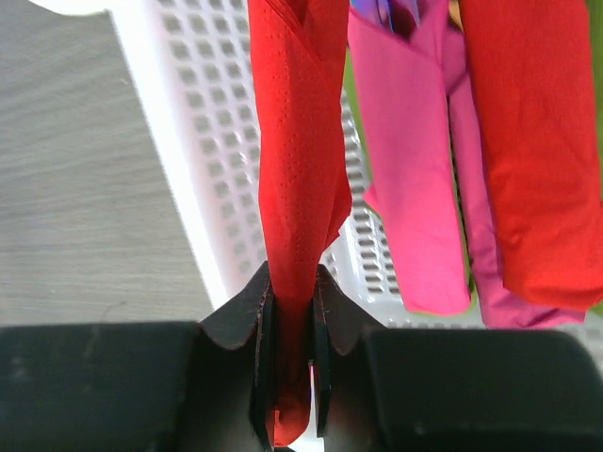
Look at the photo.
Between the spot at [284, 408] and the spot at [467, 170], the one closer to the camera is the spot at [284, 408].
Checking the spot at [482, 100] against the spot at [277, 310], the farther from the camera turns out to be the spot at [482, 100].
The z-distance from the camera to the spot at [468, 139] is 7.0 inches.
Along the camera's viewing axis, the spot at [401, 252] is 8.0 inches out.
